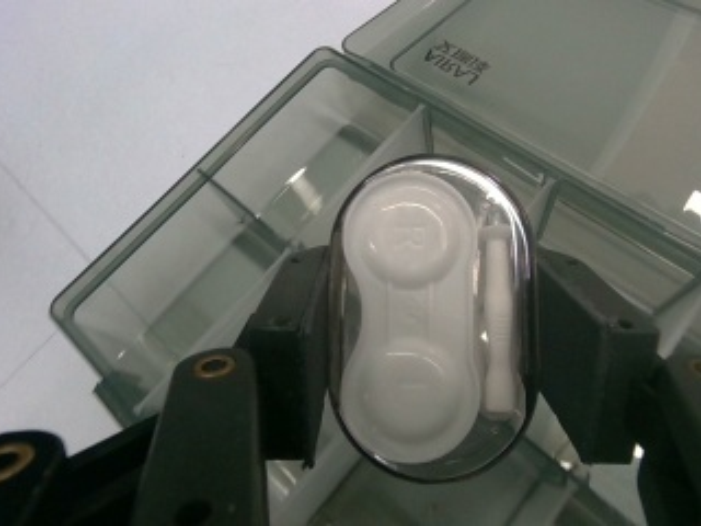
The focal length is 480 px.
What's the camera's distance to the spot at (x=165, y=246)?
0.205 m
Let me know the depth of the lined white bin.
This photo doesn't show any lined white bin.
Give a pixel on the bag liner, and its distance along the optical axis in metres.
I can't see the bag liner here.
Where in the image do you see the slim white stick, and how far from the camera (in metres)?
(x=498, y=318), 0.081 m
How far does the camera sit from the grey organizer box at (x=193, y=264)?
0.199 m
